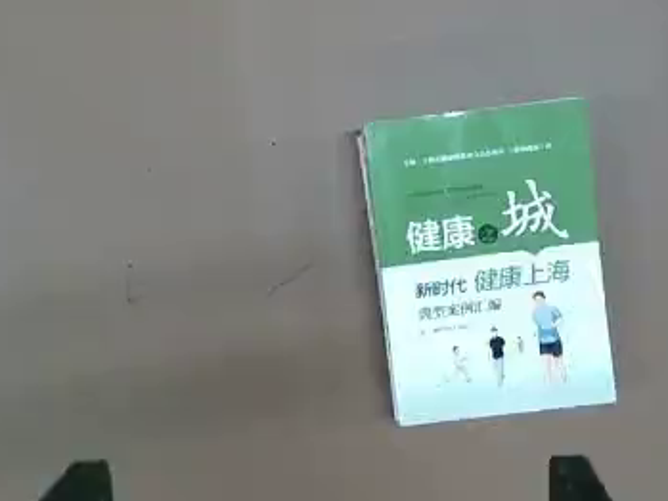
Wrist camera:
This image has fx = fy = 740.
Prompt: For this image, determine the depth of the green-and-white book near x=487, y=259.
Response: 0.574 m.

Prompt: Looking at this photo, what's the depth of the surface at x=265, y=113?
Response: 0.610 m.

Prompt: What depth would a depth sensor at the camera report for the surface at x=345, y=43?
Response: 0.602 m.

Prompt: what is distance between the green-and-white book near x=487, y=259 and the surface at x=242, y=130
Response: 0.225 m.

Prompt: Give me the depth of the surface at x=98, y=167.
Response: 0.618 m.

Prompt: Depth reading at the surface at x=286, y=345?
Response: 0.628 m.

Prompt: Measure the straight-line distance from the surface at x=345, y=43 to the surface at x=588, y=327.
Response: 0.302 m.

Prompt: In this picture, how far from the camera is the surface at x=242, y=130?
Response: 0.612 m.

